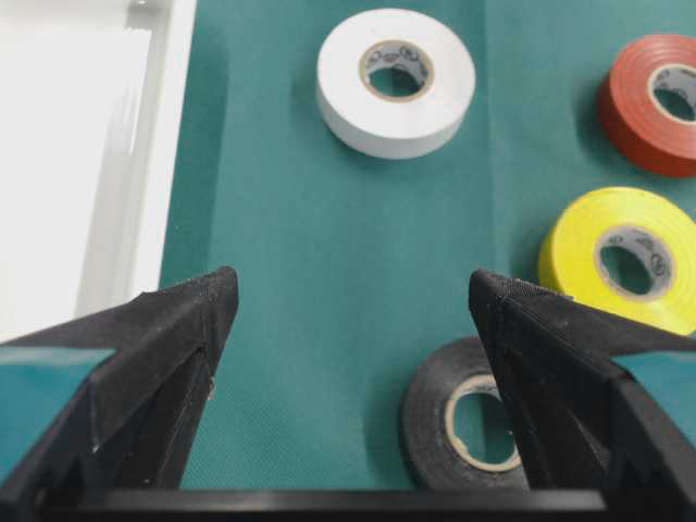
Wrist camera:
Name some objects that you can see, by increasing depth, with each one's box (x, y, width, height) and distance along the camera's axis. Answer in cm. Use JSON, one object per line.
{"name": "black tape roll", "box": [401, 337, 126, 152], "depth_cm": 26.1}
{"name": "yellow tape roll", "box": [538, 187, 158, 148], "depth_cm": 30.6}
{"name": "white tape roll", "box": [318, 9, 157, 150], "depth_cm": 31.7}
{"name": "red tape roll", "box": [599, 35, 97, 142], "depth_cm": 32.9}
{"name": "white plastic tray", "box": [0, 0, 196, 340], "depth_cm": 33.1}

